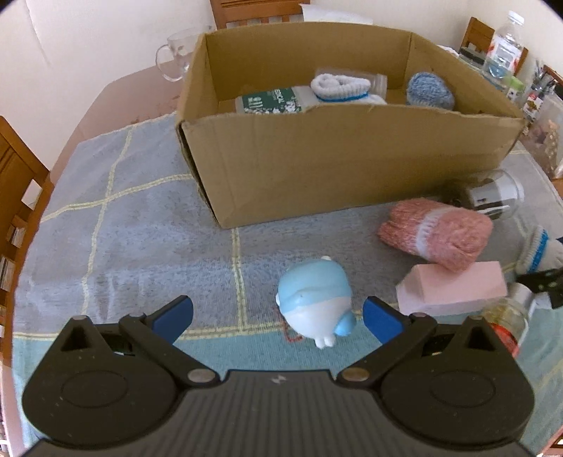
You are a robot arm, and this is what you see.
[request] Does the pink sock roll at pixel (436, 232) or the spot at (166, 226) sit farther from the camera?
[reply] the spot at (166, 226)
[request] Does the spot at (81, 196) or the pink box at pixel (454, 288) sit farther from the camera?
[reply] the spot at (81, 196)
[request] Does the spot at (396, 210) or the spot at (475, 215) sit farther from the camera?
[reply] the spot at (396, 210)
